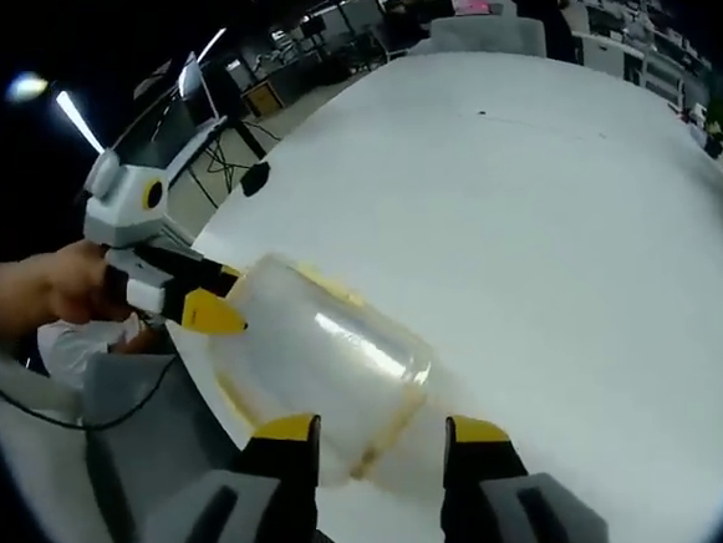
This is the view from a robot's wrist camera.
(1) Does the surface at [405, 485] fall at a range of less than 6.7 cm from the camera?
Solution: No
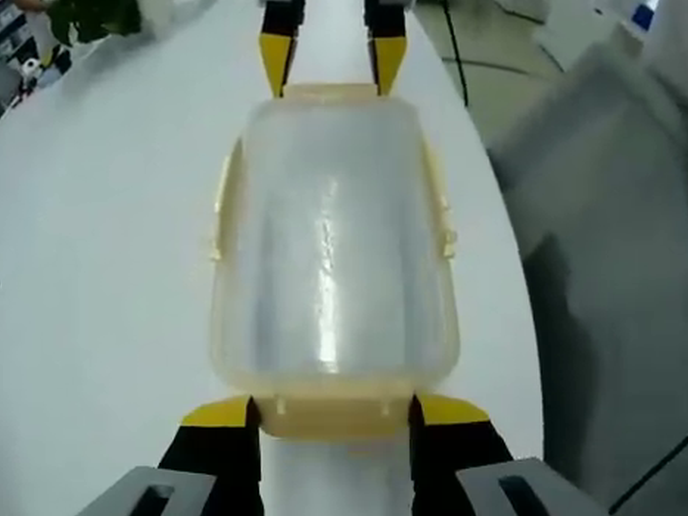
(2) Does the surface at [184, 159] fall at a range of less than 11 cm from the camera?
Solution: No
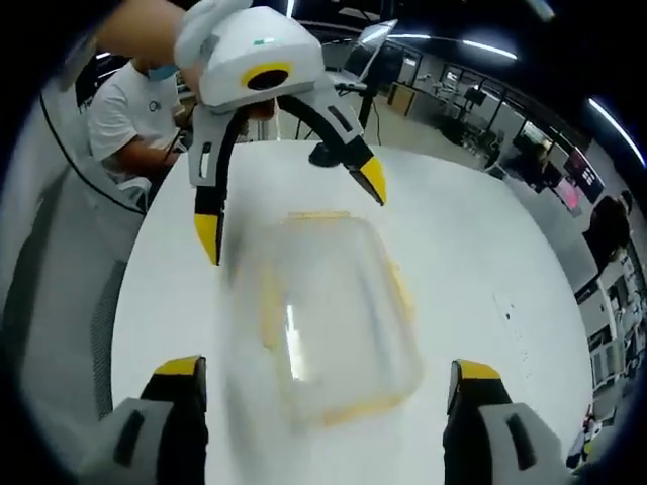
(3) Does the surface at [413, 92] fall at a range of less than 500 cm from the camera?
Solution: Yes
